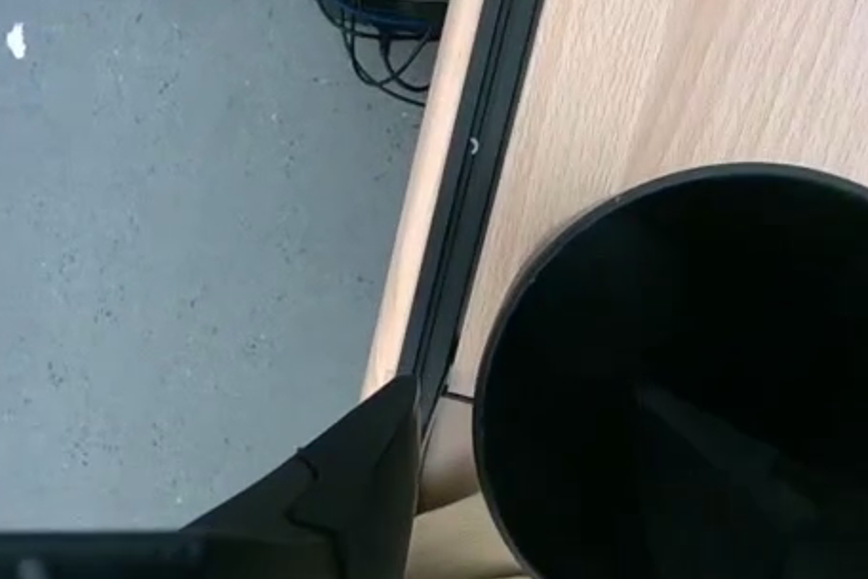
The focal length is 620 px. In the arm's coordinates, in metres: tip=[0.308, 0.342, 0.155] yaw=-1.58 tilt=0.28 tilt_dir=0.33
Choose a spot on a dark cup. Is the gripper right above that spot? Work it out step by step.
Dark cup: pixel (749, 286)
Going straight down, the gripper lands at: (523, 330)
Offset right in the image: about 0.050 m
Offset up in the image: about 0.019 m
Image right, in the arm's axes = (cos(yaw), sin(yaw)) = (cos(-1.58), sin(-1.58)) = (-0.009, -1.000)
Image up, in the arm's axes = (-sin(yaw), cos(yaw)) = (1.000, -0.009)
Move = offset right * image right + offset up * image up = 0.050 * (-0.009, -1.000) + 0.019 * (1.000, -0.009) = (0.019, -0.050) m
Target = tip + move = (0.308, 0.342) + (0.019, -0.050) = (0.327, 0.292) m
Distance to move = sqrt(0.019^2 + (-0.050)^2) = 0.053 m
Lined up (within 0.02 m)? 0.053 >= 0.02, so no
